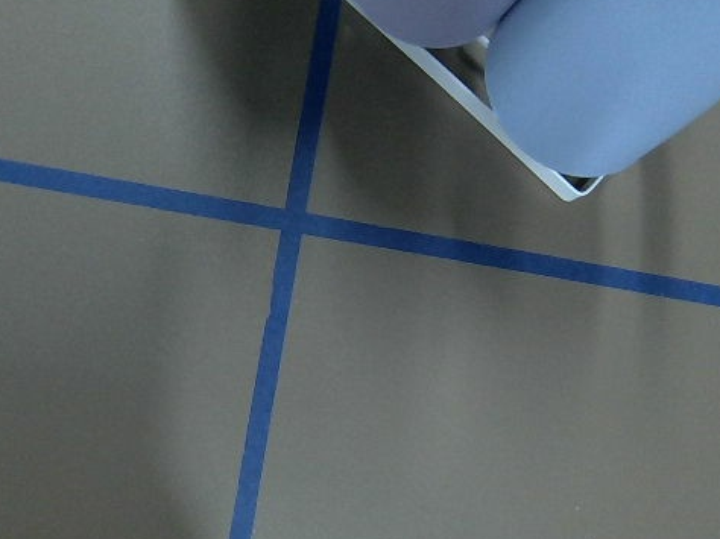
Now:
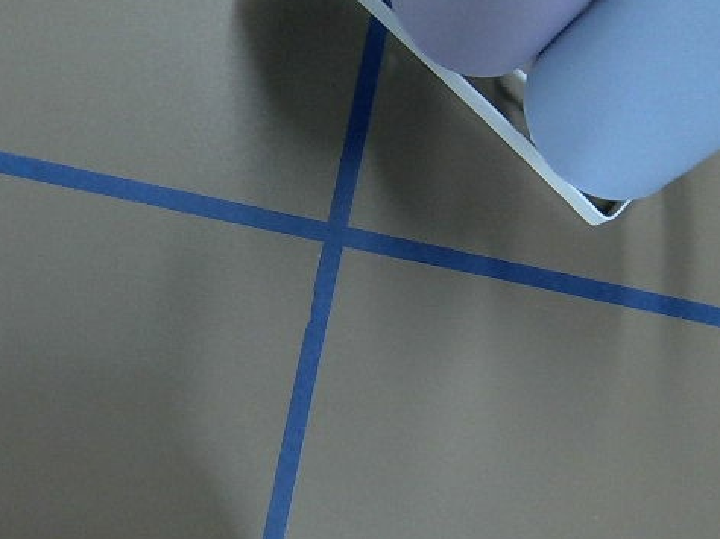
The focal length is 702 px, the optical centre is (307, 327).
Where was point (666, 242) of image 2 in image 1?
[644, 216]
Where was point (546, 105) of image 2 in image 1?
[512, 77]
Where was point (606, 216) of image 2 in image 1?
[580, 191]
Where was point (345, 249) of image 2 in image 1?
[304, 237]
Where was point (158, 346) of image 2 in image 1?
[109, 348]
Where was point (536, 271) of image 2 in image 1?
[508, 252]
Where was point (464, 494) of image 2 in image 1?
[438, 489]
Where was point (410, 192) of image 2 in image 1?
[372, 173]
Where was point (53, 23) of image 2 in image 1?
out of view
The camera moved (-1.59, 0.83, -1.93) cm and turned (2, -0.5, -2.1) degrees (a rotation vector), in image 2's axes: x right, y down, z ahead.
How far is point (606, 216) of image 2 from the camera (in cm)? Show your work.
Match in image 1: (580, 191)
Lens distortion: small
Without the rotation = (580, 191) rotated by (-2, 0.5, 2.1) degrees = (590, 226)
Disparity in x = 590 − 606 = -16 px
Pixels from centre = 590 − 307 = 283 px
Depth = (focal length × move right − pixels from centre × move ahead) / disparity = (702 × (-1.59) − 283 × (-1.93)) / (-16) = (-1116.18 − (-546.19)) / (-16) = -569.99 / (-16) = 35.6 cm
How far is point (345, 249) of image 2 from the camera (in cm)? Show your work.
Match in image 1: (304, 237)
Lens distortion: small
Without the rotation = (304, 237) rotated by (-2, 0.5, 2.1) degrees = (313, 262)
Disparity in x = 313 − 345 = -32 px
Pixels from centre = 313 − 307 = 6 px
Depth = (focal length × move right − pixels from centre × move ahead) / disparity = (702 × (-1.59) − 6 × (-1.93)) / (-32) = (-1116.18 − (-11.58)) / (-32) = -1104.6 / (-32) = 34.5 cm
